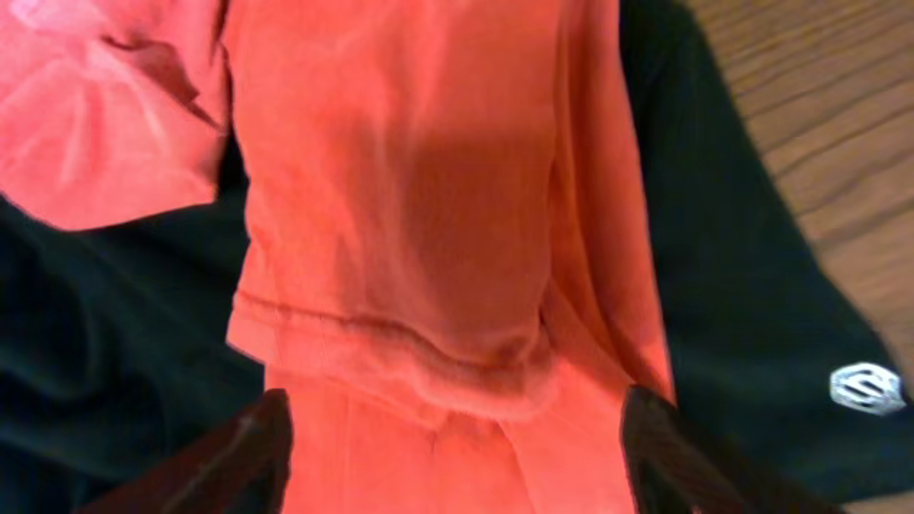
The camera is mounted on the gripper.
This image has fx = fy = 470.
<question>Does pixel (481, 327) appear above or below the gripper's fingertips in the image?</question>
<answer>In the image, pixel (481, 327) is above the gripper's fingertips.</answer>
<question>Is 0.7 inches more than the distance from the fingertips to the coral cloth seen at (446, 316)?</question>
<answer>no</answer>
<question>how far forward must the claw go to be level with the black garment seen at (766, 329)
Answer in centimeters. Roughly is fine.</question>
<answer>About 6 centimeters, forward only.</answer>
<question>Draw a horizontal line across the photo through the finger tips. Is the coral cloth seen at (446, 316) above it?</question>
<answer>Yes.</answer>
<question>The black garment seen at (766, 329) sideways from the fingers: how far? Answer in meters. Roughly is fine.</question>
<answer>Best guess: 0.11 meters right.</answer>
